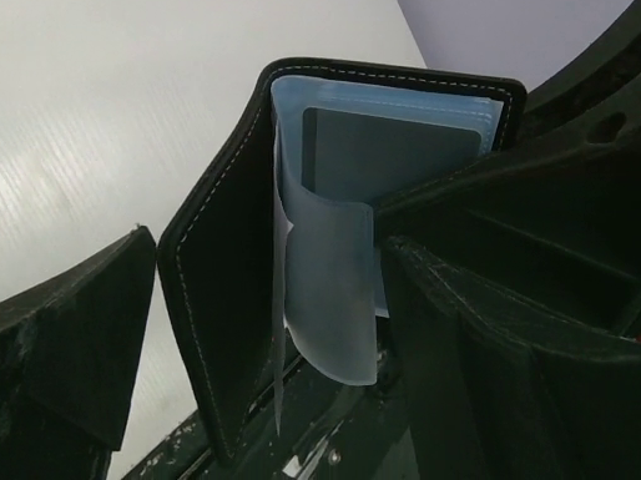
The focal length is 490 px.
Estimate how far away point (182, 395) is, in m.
0.326
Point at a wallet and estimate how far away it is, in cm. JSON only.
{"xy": [269, 242], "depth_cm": 15.4}
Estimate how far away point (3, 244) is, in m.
0.276
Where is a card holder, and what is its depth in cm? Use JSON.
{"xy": [217, 267], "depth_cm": 12.2}
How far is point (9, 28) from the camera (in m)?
0.309
